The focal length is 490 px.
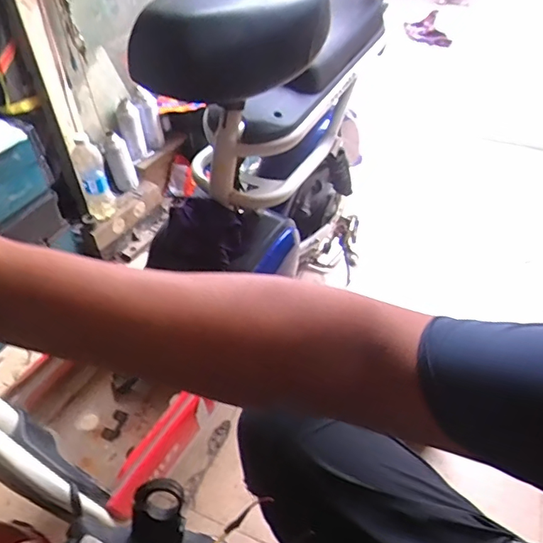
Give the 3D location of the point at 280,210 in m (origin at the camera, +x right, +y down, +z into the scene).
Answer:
(0.017, -0.115, 0.922)

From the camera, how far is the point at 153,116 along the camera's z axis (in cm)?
134.6

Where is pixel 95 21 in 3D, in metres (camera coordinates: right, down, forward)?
(-0.421, -0.601, 1.177)

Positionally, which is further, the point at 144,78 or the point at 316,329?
the point at 144,78

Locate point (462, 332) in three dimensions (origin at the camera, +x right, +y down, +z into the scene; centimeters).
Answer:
(11.8, 3.8, 30.3)

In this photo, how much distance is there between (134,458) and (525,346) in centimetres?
55.2

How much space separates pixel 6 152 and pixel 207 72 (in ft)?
1.957

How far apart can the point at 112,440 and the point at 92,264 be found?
2.017ft

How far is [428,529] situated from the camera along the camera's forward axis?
483 millimetres

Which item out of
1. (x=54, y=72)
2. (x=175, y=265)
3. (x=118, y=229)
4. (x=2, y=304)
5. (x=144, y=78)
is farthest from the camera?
(x=118, y=229)

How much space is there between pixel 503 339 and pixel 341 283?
108.2 cm

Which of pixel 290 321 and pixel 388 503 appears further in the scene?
pixel 388 503

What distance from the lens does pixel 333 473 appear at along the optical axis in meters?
0.504

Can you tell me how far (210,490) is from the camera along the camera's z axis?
3.040ft

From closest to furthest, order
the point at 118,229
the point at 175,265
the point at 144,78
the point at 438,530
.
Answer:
the point at 438,530 → the point at 144,78 → the point at 175,265 → the point at 118,229

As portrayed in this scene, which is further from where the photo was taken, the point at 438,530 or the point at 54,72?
the point at 54,72

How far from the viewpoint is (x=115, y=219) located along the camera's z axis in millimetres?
1296

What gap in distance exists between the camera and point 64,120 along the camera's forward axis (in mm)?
1144

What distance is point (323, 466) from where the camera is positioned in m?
0.509

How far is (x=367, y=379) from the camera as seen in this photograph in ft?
1.034

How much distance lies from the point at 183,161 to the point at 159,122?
173 mm

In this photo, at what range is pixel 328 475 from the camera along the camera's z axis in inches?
19.92

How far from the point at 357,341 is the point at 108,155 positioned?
44.70 inches
